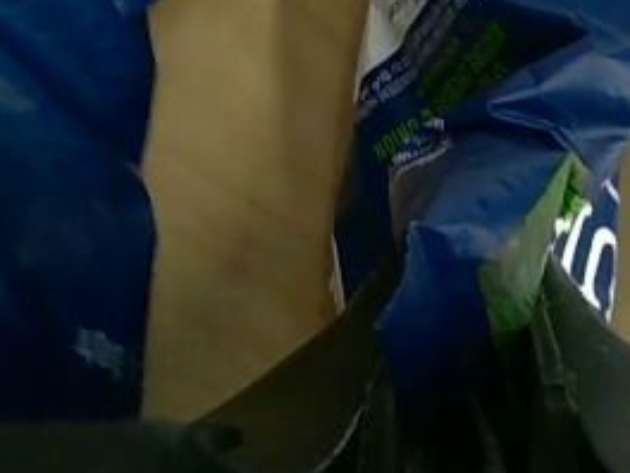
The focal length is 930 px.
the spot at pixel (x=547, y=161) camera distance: 116 millimetres
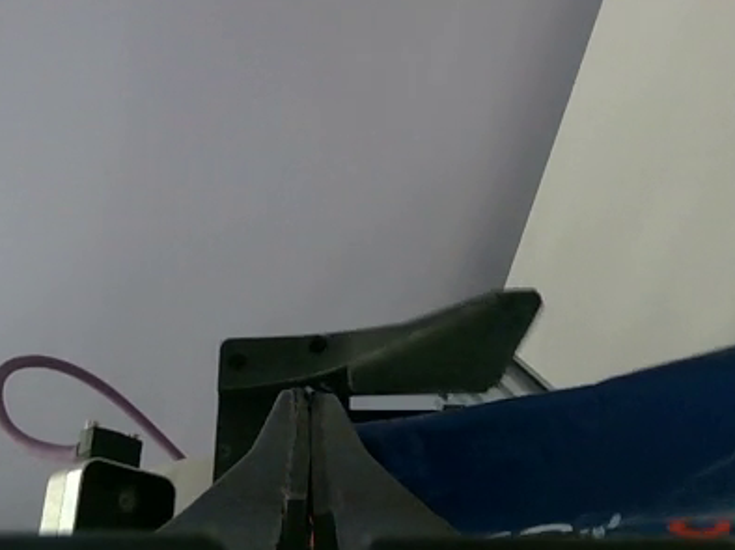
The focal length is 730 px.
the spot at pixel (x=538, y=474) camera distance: 150 millimetres
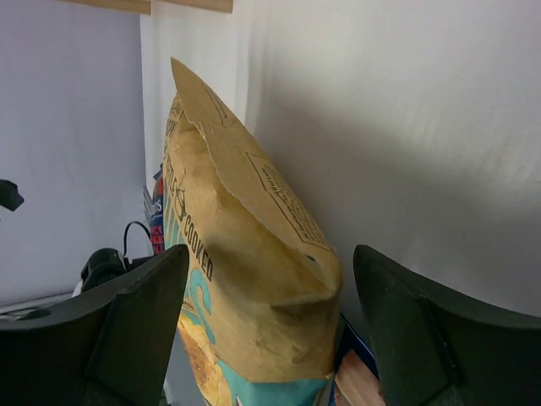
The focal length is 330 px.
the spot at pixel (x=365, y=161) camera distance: 169 millimetres
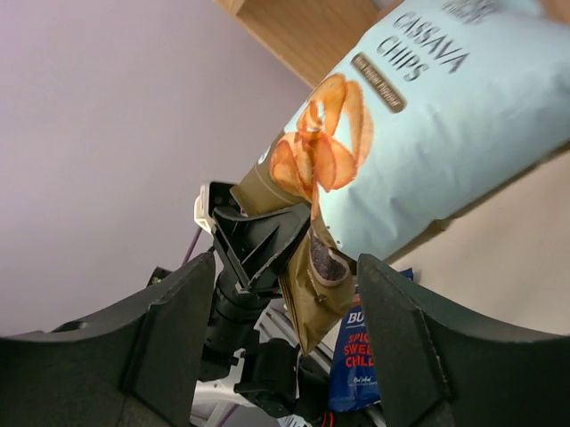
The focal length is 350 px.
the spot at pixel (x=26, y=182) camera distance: 614 millimetres
